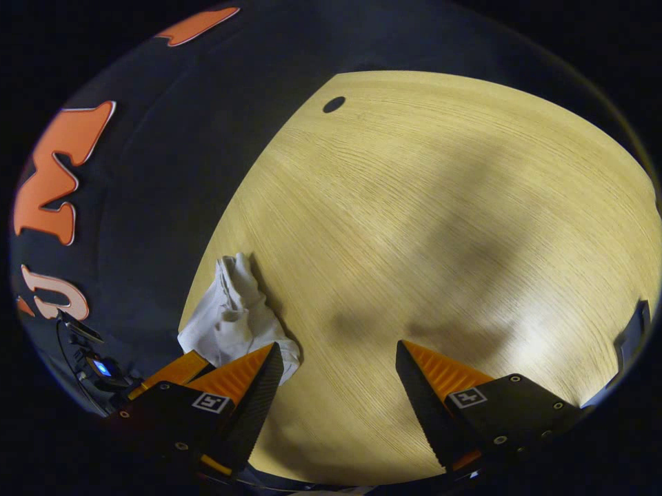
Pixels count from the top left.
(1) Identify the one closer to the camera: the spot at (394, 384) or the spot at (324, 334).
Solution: the spot at (394, 384)
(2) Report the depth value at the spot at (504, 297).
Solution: 0.141m
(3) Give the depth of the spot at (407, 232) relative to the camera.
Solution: 0.218m
